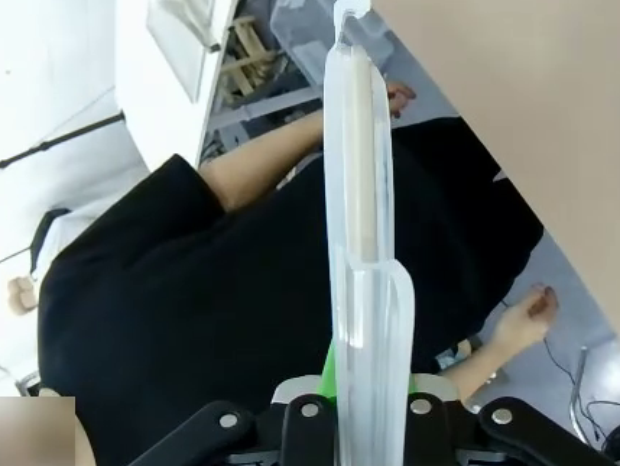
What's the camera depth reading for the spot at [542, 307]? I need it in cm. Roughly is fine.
69
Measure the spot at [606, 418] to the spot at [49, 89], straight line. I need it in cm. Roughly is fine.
285
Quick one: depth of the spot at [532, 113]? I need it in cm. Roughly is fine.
51
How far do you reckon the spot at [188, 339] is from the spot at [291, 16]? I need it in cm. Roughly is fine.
187
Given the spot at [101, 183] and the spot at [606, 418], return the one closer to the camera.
spot at [606, 418]
